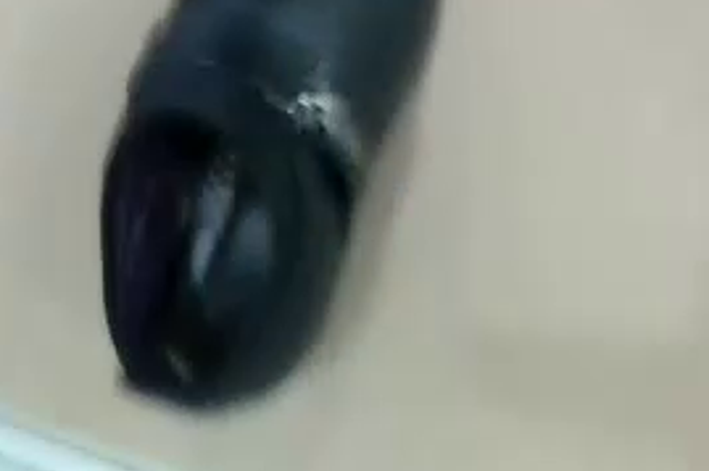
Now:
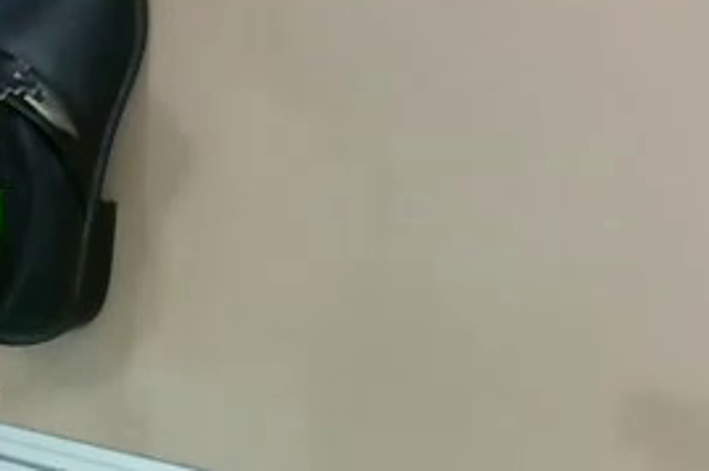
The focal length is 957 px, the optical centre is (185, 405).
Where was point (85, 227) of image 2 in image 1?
[328, 273]
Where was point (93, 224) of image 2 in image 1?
[330, 266]
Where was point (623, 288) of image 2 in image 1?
out of view
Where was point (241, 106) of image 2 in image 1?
[540, 153]
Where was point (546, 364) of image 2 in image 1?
out of view
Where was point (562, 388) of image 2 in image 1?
out of view
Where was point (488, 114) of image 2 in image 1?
out of view
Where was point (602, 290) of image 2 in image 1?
out of view
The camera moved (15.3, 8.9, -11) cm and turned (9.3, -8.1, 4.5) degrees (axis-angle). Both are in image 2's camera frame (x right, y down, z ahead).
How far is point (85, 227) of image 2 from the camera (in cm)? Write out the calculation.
Match in image 1: (328, 273)
Lens distortion: small
Without the rotation = (328, 273) rotated by (-9.3, 8.1, -4.5) degrees = (463, 411)
Shift in x = 463 − 85 = 378 px
Pixels from centre = 463 − 185 = 278 px
Depth = (focal length × move right − pixels from centre × move ahead) / shift = (957 × 15.3 − 278 × (-11)) / 378 = (14642.1 − (-3058)) / 378 = 17700.1 / 378 = 46.8 cm
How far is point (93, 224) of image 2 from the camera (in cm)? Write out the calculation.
Match in image 1: (330, 266)
Lens distortion: small
Without the rotation = (330, 266) rotated by (-9.3, 8.1, -4.5) degrees = (464, 404)
Shift in x = 464 − 93 = 371 px
Pixels from centre = 464 − 185 = 279 px
Depth = (focal length × move right − pixels from centre × move ahead) / shift = (957 × 15.3 − 279 × (-11)) / 371 = (14642.1 − (-3069)) / 371 = 17711.1 / 371 = 47.7 cm
